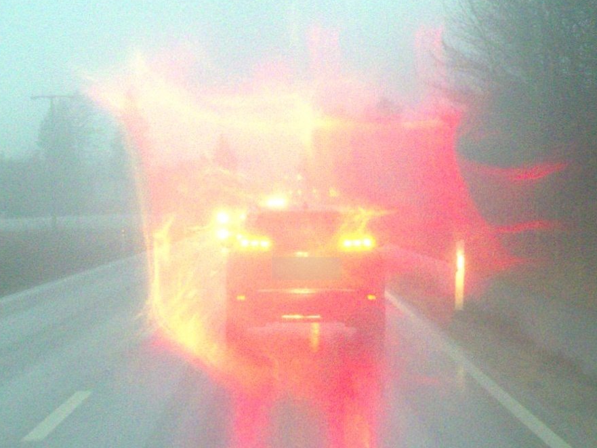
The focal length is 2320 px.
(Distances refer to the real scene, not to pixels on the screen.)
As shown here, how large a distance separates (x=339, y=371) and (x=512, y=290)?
1062 cm

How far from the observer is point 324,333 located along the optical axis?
24.5m

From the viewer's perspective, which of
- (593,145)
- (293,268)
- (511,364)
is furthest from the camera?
(593,145)

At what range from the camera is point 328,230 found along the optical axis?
24380 mm

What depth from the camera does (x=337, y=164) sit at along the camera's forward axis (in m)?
24.6

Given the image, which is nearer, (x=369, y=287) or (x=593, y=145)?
(x=369, y=287)

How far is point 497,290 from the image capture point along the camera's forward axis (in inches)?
1366

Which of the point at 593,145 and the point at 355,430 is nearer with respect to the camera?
the point at 355,430

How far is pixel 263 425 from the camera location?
2435 cm

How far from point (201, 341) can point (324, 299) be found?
1.36m

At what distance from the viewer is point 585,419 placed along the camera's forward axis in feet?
58.0

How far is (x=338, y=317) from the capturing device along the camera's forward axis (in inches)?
971

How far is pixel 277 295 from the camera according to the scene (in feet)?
80.1

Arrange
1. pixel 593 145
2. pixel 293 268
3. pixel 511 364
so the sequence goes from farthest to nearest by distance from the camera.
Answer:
pixel 593 145 → pixel 293 268 → pixel 511 364

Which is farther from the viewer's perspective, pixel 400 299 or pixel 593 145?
pixel 593 145

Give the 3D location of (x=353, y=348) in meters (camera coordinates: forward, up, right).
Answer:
(24.49, -1.31, 0.58)

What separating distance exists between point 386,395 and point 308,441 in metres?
0.95

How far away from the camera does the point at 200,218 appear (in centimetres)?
2434

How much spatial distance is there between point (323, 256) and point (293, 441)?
196 cm

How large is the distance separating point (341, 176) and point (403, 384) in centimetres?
228

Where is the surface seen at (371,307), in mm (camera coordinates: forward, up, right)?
(24394, -870, 769)

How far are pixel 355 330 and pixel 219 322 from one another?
1.44m

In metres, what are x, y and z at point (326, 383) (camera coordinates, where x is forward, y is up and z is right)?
(24.44, -1.67, 0.30)
